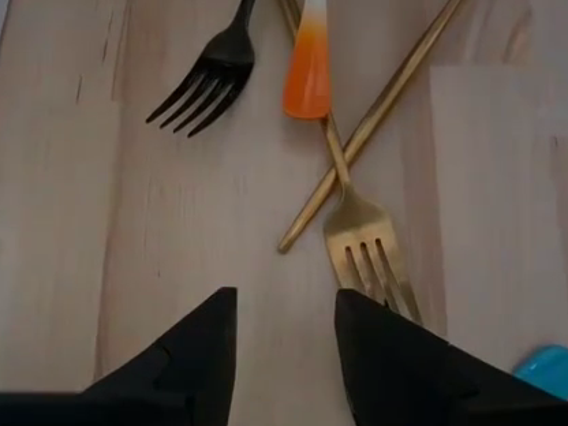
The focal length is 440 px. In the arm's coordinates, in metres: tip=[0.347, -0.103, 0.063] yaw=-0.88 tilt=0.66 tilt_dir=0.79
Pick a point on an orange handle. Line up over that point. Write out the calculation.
Orange handle: at (306, 62)
Spot straight below the gripper: (292, 336)
Offset right in the picture: about 0.008 m
Offset up in the picture: about 0.106 m
Picture right, in the arm's axes = (cos(yaw), sin(yaw)) = (cos(-0.88), sin(-0.88)) = (0.637, -0.771)
Picture up, in the arm's axes = (-sin(yaw), cos(yaw)) = (0.771, 0.637)
Move = offset right * picture right + offset up * picture up = 0.008 * (0.637, -0.771) + 0.106 * (0.771, 0.637) = (0.087, 0.061) m
Goal = tip + move = (0.347, -0.103) + (0.087, 0.061) = (0.434, -0.042) m
Length of the move = sqrt(0.087^2 + 0.061^2) = 0.106 m
Lined up before the move (within 0.02 m)? 0.106 >= 0.02, so no
